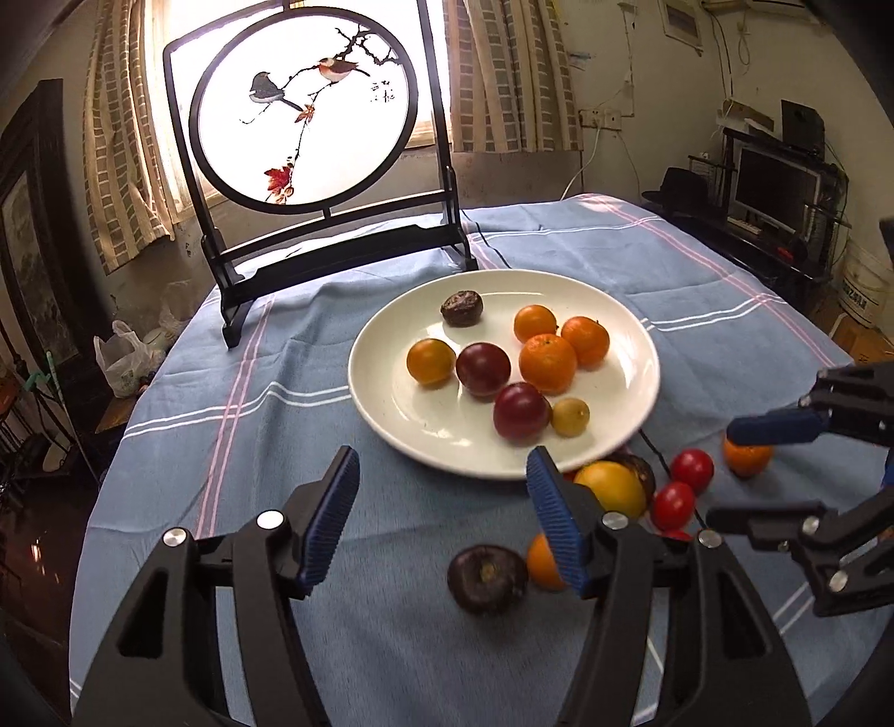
How far is it from the white plate at pixel column 642, row 358 over to the smaller orange-yellow fruit at pixel column 430, row 360? [centimeters]
17.4 centimeters
the wrinkled dark fruit at pixel column 462, row 308 how wide
[centimeters]
4.3 centimeters
how far is it the round painted screen at pixel column 304, row 106 to the small yellowish fruit at pixel column 569, row 417
[centimeters]
45.0 centimeters
